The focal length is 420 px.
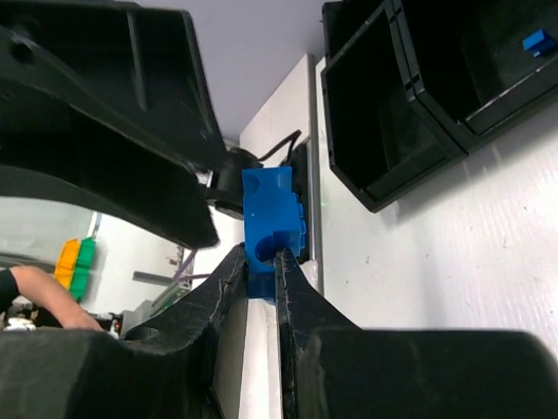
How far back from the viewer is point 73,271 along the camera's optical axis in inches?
85.21

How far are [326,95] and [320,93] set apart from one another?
8.55 inches

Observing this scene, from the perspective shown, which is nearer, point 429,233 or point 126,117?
point 126,117

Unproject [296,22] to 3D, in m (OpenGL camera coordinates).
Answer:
(0.030, 0.318, -0.699)

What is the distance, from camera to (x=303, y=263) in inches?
22.32

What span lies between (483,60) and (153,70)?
0.34 meters

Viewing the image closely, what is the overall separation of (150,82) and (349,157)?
312 mm

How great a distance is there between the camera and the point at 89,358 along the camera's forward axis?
32 millimetres

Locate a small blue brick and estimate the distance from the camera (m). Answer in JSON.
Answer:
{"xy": [536, 42], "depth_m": 0.322}

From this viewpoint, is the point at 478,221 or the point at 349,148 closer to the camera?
the point at 478,221

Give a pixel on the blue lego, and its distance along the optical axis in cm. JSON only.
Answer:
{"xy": [272, 210], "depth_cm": 14.4}

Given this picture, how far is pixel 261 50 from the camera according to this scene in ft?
2.46

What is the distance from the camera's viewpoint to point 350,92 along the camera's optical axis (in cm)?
48.9

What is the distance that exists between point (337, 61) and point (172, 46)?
1.098 ft

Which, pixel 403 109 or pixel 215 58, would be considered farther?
pixel 215 58

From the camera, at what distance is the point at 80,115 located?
18.8cm

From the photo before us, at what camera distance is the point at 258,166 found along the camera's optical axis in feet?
1.86

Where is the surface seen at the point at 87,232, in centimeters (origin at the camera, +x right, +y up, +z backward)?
(-118.7, -14.0, -255.4)

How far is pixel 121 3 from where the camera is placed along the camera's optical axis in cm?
16.0
